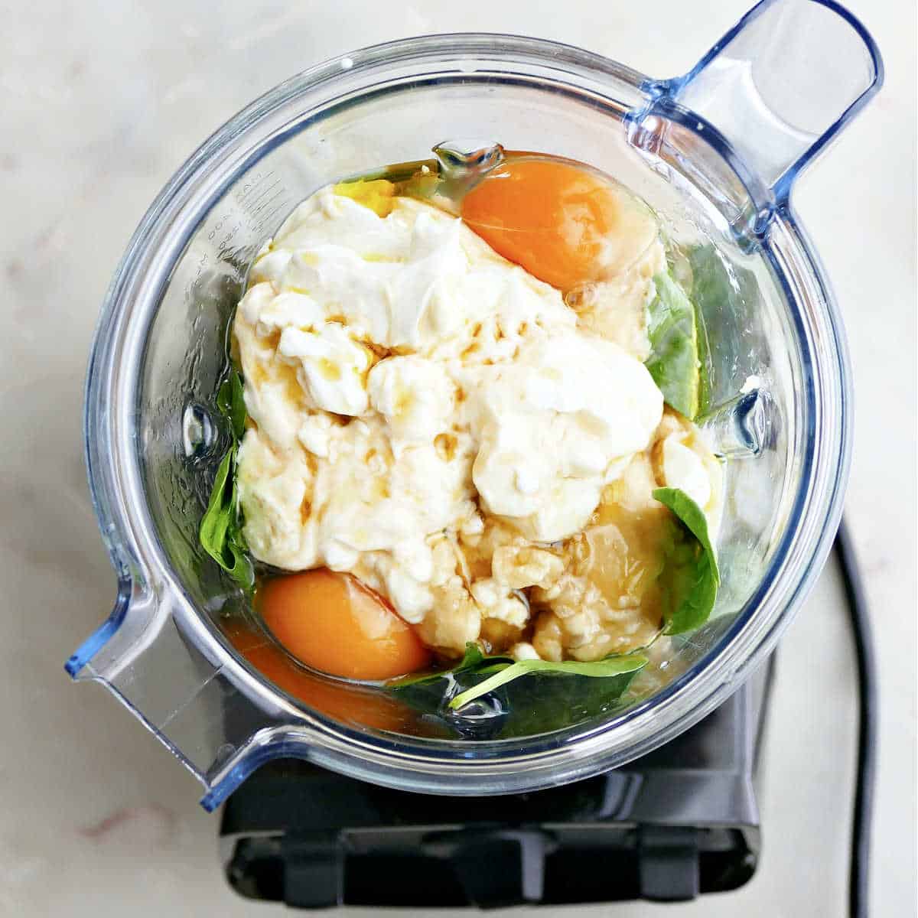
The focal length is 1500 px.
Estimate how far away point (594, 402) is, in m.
0.414
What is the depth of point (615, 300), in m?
0.448
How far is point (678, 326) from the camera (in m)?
0.454
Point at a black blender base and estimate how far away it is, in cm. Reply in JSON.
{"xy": [514, 834], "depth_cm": 48.5}
